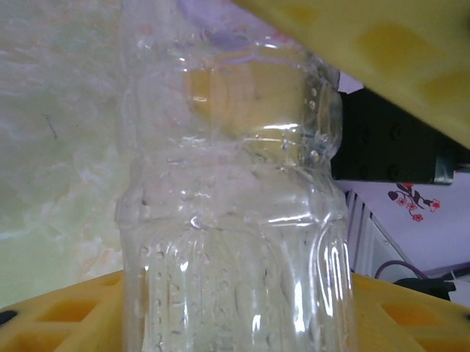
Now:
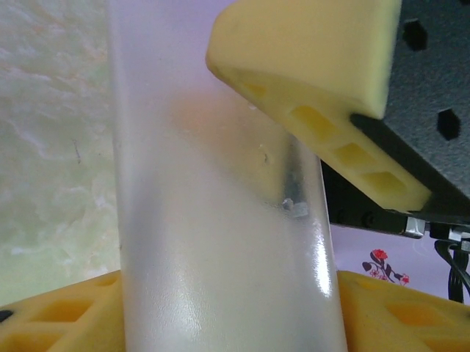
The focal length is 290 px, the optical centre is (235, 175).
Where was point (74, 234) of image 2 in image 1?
[62, 210]
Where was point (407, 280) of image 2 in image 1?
[437, 205]
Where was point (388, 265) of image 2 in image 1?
[416, 192]
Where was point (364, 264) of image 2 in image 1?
[390, 193]
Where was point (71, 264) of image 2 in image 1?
[63, 239]
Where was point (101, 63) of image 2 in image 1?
[64, 23]
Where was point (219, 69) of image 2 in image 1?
moved
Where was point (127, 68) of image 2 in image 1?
out of view
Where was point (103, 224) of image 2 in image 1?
[92, 196]
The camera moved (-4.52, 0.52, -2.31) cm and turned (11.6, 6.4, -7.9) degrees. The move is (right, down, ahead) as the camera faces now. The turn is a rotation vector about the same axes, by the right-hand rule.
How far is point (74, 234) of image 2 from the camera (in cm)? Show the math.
Match in image 1: (62, 210)
Lens distortion: small
Corrected for the turn = (62, 210) rotated by (-11.6, -6.4, 7.9) degrees = (-2, 247)
Disparity in x = -2 − 74 = -76 px
Pixels from centre = -2 − 235 = -237 px
Depth = (focal length × move right − pixels from centre × move ahead) / disparity = (290 × (-4.52) − (-237) × (-2.31)) / (-76) = (-1310.8 − 547.47) / (-76) = -1858.27 / (-76) = 24.5 cm
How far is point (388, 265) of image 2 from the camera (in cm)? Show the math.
Match in image 1: (416, 192)
Lens distortion: small
Corrected for the turn = (416, 192) rotated by (-11.6, -6.4, 7.9) degrees = (372, 272)
Disparity in x = 372 − 388 = -16 px
Pixels from centre = 372 − 235 = 137 px
Depth = (focal length × move right − pixels from centre × move ahead) / disparity = (290 × (-4.52) − 137 × (-2.31)) / (-16) = (-1310.8 − (-316.47)) / (-16) = -994.33 / (-16) = 62.1 cm
